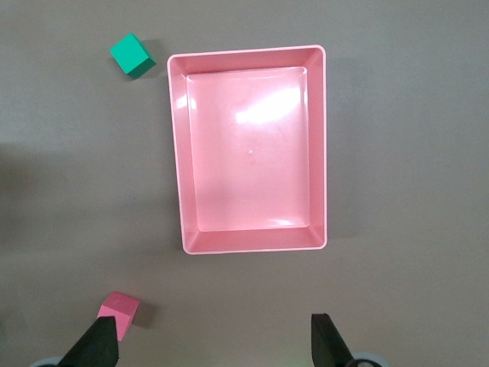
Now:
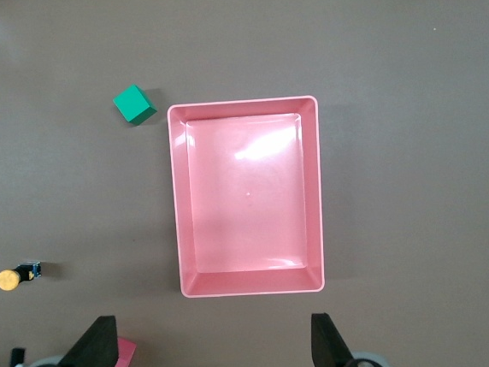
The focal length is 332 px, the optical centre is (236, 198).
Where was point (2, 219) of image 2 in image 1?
[0, 177]
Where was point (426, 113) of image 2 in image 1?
[438, 67]
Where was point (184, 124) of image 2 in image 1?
[184, 77]
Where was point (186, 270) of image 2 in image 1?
[188, 229]
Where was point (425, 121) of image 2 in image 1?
[437, 75]
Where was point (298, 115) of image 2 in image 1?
[304, 69]
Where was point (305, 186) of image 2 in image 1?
[310, 144]
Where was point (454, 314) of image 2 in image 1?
[453, 273]
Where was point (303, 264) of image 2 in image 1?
[306, 223]
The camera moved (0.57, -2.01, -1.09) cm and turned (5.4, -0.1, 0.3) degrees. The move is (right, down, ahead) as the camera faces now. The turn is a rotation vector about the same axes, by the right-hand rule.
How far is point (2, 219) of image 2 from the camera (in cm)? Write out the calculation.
Match in image 1: (0, 177)
Lens distortion: small
Without the rotation = (0, 177) rotated by (-5.4, 0.1, -0.3) degrees = (1, 210)
Disparity in y = 210 - 219 = -9 px, too small to triangulate
Depth by eye ≈ 66.5 cm
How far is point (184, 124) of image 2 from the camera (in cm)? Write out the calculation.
Match in image 1: (184, 77)
Lens distortion: small
Without the rotation = (184, 77) rotated by (-5.4, 0.1, -0.3) degrees = (186, 112)
Disparity in y = 112 - 124 = -12 px
Pixels from centre = 112 - 198 = -86 px
Depth = (focal length × move down - pixels from centre × move ahead) / disparity = (332 × (-2.01) - (-86) × (-1.09)) / (-12) = (-667.32 - 93.74) / (-12) = -761.06 / (-12) = 63.4 cm
